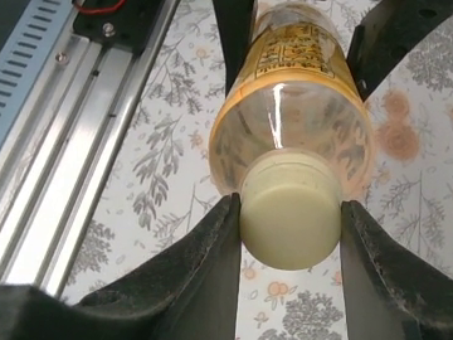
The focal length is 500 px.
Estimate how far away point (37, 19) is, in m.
0.479
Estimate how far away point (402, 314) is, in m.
0.067
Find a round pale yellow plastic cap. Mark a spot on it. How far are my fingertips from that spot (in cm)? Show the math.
Where the fingertips would meet: pixel (292, 210), depth ≈ 14.9 cm
Round pale yellow plastic cap: pixel (291, 195), depth ≈ 13.6 cm
Forward = object depth − fingertip depth = 13.6 − 14.9 = -1.3 cm
Right of the fingertips ≈ 0.0 cm
Down from the fingertips ≈ -0.6 cm
Total distance = √(forward² + right² + down²) = √((-1.3)² + 0.0² + (-0.6)²) = 1.4 cm
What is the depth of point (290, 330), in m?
0.404
